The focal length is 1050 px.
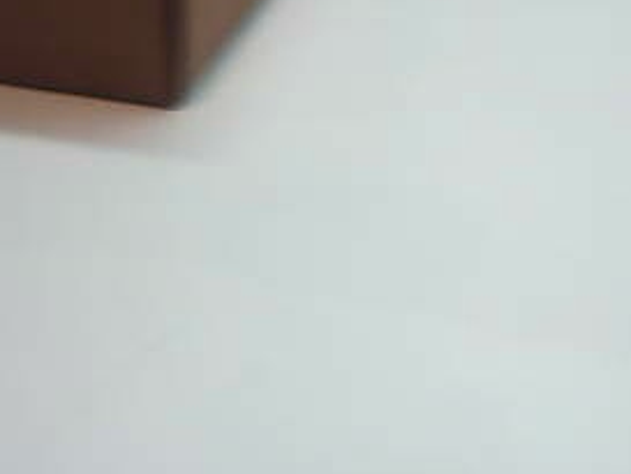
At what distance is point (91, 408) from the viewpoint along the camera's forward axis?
28.9 cm

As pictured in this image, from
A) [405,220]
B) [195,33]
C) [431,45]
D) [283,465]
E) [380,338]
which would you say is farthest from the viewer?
[431,45]

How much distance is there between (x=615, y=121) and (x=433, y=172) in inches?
3.19

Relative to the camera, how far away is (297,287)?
32.2cm

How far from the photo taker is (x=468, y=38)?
1.447ft

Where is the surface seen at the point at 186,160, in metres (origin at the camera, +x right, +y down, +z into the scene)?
(-0.044, -0.027, 0.373)

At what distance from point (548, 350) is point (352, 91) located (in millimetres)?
149

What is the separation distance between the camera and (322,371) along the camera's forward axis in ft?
0.971

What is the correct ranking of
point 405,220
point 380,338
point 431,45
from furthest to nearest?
point 431,45
point 405,220
point 380,338

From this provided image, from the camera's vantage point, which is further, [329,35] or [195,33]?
[329,35]

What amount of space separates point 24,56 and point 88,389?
0.514 feet

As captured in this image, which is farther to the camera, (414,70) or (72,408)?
(414,70)

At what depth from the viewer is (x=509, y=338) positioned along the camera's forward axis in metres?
0.304

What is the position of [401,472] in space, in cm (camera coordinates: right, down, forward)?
(2.2, 5.9, 26.9)

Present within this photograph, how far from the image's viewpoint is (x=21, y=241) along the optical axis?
1.115ft

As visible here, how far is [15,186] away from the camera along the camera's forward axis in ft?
1.187

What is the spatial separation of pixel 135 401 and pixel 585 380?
12.1 cm

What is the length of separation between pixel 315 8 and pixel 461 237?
0.166m

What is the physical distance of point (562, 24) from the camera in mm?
453

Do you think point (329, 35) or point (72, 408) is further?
point (329, 35)

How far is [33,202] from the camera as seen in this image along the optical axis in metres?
0.355

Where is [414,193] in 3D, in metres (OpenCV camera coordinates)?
(0.033, -0.015, 0.357)

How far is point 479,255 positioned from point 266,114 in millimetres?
108
